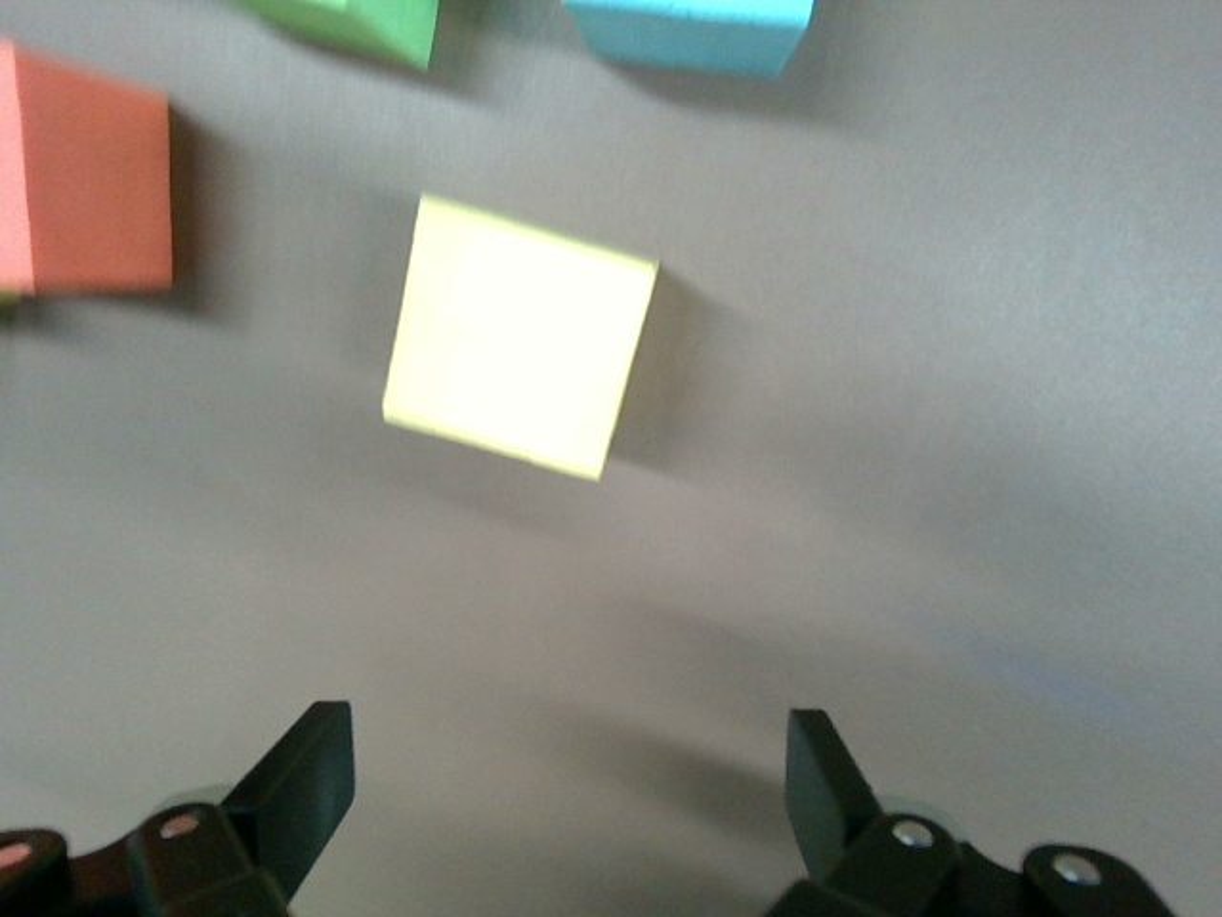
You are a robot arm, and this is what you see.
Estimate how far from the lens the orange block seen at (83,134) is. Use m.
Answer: 0.216 metres
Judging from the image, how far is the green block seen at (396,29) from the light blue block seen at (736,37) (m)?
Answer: 0.096 metres
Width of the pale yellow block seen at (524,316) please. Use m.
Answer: 0.063 metres
